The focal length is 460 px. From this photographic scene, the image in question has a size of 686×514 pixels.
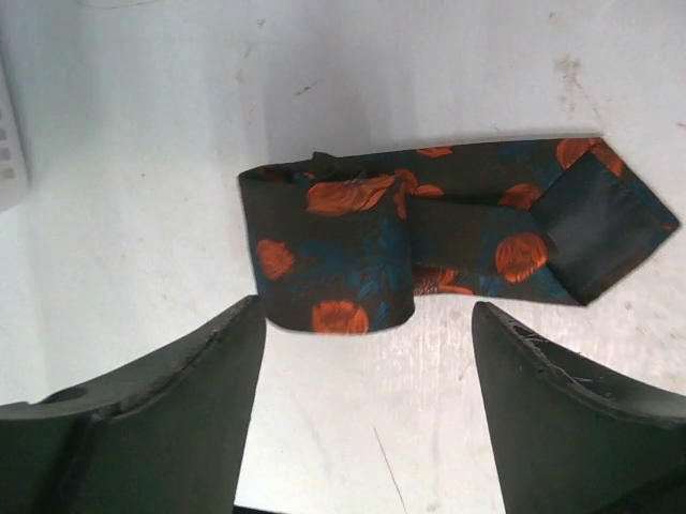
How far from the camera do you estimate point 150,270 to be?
278 mm

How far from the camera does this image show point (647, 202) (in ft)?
0.644

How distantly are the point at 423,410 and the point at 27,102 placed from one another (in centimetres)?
28.4

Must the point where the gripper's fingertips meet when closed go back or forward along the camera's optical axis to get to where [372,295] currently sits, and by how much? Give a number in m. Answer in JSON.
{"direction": "forward", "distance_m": 0.039}

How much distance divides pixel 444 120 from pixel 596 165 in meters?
0.071

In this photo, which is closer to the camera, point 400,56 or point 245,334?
point 245,334

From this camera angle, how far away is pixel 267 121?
0.237 metres

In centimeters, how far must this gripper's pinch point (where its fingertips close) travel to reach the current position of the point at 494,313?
4.2

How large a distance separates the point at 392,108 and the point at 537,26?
0.237 ft

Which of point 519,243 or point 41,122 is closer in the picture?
point 519,243

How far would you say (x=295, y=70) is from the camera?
0.227 meters

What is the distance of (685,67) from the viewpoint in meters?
0.185

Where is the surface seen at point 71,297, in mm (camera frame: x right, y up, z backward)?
(-170, -25, -298)

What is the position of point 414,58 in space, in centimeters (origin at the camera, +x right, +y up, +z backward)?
(3.3, 9.2, -21.2)

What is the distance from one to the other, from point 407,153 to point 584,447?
6.67 inches

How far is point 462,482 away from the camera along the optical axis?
10.29 inches

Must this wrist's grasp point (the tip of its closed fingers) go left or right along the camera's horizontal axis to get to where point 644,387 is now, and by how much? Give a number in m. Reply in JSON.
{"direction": "right", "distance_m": 0.045}

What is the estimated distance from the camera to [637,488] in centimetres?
5.8

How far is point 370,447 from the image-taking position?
0.890 feet

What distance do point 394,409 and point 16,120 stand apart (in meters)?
0.273

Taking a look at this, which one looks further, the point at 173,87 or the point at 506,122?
the point at 173,87

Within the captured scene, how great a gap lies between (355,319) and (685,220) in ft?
0.514

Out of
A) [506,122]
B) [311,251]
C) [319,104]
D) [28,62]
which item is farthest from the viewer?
[28,62]

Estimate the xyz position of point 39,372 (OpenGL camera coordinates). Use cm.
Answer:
(-20.5, -7.8, -32.2)

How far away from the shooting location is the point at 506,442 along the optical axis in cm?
11.1

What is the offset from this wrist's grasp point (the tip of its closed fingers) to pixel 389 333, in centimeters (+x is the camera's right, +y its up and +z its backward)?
(1.8, -2.4, -10.0)

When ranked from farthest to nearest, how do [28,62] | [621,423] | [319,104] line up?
[28,62] → [319,104] → [621,423]
